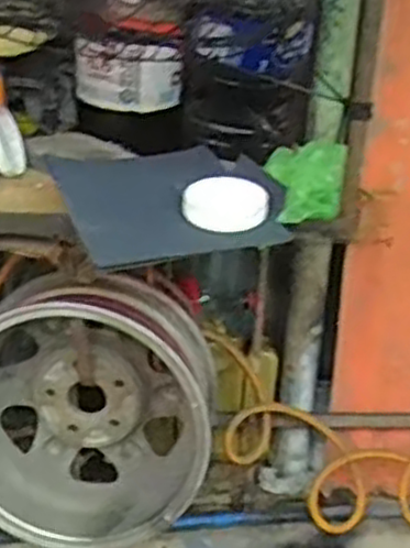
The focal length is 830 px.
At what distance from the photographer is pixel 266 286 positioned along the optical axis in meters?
1.36

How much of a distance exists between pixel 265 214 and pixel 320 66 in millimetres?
426

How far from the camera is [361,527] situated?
1389 millimetres

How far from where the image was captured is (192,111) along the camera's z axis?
123.8cm

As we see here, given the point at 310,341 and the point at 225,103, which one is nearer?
the point at 225,103

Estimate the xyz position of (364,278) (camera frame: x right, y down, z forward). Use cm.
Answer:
(26.3, 0.9, 138.8)

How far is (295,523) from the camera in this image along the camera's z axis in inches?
54.65

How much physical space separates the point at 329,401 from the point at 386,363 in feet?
0.39

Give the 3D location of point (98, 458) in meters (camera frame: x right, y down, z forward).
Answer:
(-0.169, 0.293, 1.308)

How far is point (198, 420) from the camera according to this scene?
1.13m

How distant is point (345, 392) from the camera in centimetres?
144.6

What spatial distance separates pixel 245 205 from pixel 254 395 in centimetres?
49.1

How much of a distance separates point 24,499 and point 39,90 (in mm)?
604

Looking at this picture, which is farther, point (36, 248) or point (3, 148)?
point (3, 148)

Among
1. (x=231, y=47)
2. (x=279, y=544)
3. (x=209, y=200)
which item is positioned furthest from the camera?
(x=279, y=544)

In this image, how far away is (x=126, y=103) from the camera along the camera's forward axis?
1222 millimetres

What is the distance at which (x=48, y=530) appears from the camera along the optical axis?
3.973ft

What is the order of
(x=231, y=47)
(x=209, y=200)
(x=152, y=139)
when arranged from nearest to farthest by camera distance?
(x=209, y=200) → (x=231, y=47) → (x=152, y=139)

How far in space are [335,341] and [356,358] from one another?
48 mm

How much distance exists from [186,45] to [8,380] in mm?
575

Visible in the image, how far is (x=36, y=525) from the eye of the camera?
1.21 meters

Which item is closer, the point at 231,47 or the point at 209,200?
the point at 209,200

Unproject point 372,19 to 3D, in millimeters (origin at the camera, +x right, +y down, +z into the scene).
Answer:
(217, -331, 1101)
